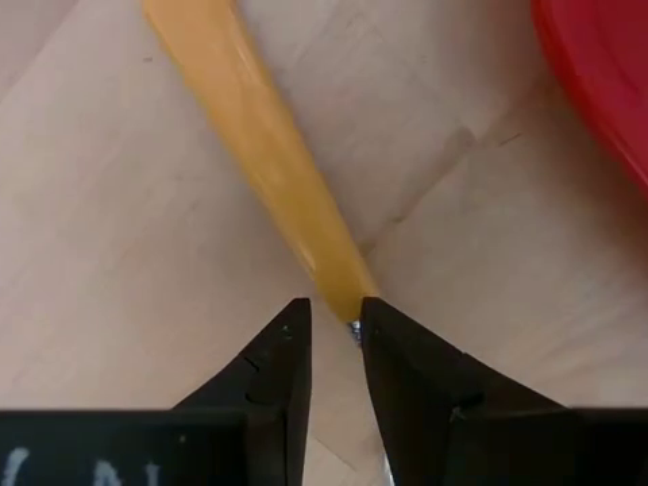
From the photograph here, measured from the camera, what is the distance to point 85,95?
10.3 cm

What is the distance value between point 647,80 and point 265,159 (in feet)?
0.327

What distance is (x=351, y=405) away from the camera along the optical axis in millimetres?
126

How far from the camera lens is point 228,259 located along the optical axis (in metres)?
0.114

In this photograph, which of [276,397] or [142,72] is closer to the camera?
[276,397]

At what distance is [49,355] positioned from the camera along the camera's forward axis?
11.4 cm

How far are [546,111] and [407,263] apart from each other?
0.172ft

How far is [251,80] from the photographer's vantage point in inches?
3.93

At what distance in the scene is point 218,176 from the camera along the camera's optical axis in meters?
0.110

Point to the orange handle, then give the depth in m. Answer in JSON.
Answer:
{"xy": [336, 286], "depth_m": 0.113}

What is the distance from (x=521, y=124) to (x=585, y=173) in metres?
0.022

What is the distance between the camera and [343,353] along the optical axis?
0.401 feet

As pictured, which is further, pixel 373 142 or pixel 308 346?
pixel 373 142

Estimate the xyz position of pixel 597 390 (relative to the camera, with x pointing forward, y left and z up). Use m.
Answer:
(0.133, -0.081, -0.044)

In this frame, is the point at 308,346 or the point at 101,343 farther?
the point at 101,343

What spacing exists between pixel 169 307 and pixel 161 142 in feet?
0.142

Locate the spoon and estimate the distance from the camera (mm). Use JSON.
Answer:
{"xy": [265, 149], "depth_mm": 103}

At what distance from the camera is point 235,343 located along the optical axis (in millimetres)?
119

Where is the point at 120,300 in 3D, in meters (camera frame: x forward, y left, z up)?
(0.113, 0.054, -0.015)
